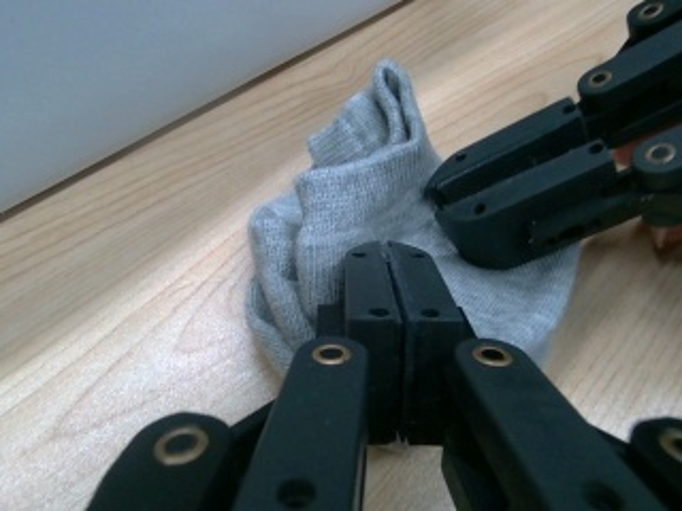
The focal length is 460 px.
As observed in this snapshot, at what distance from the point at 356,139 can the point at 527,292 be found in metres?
0.053

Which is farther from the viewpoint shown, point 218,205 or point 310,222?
point 218,205

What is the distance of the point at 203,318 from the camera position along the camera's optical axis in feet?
0.393

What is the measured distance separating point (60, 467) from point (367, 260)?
3.09 inches

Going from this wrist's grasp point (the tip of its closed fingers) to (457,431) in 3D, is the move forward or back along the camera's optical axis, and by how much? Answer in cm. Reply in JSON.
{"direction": "back", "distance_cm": 5.1}

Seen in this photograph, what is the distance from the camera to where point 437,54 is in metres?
0.203

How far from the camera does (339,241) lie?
0.315ft

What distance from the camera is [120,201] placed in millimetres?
140

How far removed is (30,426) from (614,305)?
0.153 meters

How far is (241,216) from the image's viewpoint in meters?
0.141

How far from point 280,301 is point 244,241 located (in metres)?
0.046

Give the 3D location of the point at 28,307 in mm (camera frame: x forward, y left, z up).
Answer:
(117, 80, -13)

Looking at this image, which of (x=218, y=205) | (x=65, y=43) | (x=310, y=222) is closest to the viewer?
(x=310, y=222)

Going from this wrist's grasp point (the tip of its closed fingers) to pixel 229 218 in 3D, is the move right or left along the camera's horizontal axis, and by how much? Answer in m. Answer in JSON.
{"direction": "left", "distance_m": 0.043}

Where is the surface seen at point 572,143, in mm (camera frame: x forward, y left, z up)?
(111, -56, 27)

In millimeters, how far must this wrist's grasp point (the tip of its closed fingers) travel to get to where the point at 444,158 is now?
70

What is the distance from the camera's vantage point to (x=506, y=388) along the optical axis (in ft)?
0.167

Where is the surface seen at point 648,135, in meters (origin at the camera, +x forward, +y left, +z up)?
(0.114, -0.076, 0.030)

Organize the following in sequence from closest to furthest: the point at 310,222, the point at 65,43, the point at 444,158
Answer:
the point at 310,222, the point at 65,43, the point at 444,158

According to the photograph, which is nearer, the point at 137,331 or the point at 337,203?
the point at 337,203

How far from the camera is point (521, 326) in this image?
0.326ft

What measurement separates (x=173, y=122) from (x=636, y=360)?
0.162 m

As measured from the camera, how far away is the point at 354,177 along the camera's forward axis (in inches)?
3.79

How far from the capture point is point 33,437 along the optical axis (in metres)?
0.100

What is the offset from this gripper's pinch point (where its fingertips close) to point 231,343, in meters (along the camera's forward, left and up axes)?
(0.003, 0.037, -0.015)

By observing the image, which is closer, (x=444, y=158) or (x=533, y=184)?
(x=533, y=184)

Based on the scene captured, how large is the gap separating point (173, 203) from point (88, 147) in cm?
3.0
